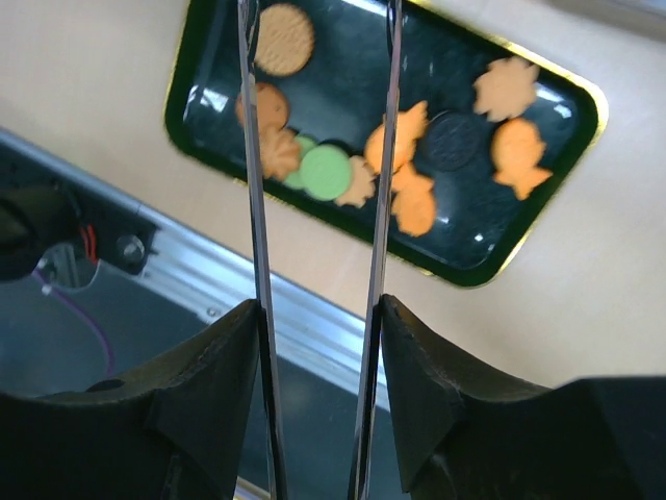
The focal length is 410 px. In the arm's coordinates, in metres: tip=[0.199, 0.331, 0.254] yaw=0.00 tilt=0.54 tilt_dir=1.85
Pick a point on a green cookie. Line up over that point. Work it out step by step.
Green cookie: pixel (325, 171)
Where the gripper would land: (369, 189)
Gap right in the image ≈ -0.035 m
Gap up in the image ≈ 0.015 m
Image right, in the arm's axes = (cos(yaw), sin(yaw)) = (cos(0.00), sin(0.00)) = (1.000, 0.000)
Image up, in the arm's axes = (-sin(yaw), cos(yaw)) = (0.000, 1.000)
Move = gap right × image right + gap up × image up = -0.035 × (1.000, 0.000) + 0.015 × (0.000, 1.000) = (-0.035, 0.015) m
Target = tip + move = (0.199, 0.331) + (-0.035, 0.015) = (0.164, 0.346) m
Distance to move = √((-0.035)² + 0.015²) = 0.038 m
Lined up already (within 0.02 m)? 0.038 ≥ 0.02, so no
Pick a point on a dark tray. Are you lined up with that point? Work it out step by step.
Dark tray: pixel (336, 96)
Where the gripper would land: (369, 189)
Gap right in the image ≈ -0.028 m
Gap up in the image ≈ 0.072 m
Image right, in the arm's axes = (cos(yaw), sin(yaw)) = (cos(0.00), sin(0.00)) = (1.000, 0.000)
Image up, in the arm's axes = (-sin(yaw), cos(yaw)) = (0.000, 1.000)
Move = gap right × image right + gap up × image up = -0.028 × (1.000, 0.000) + 0.072 × (0.000, 1.000) = (-0.028, 0.072) m
Target = tip + move = (0.199, 0.331) + (-0.028, 0.072) = (0.171, 0.403) m
Distance to move = √((-0.028)² + 0.072²) = 0.077 m
Lined up (within 0.02 m)? 0.077 ≥ 0.02, so no
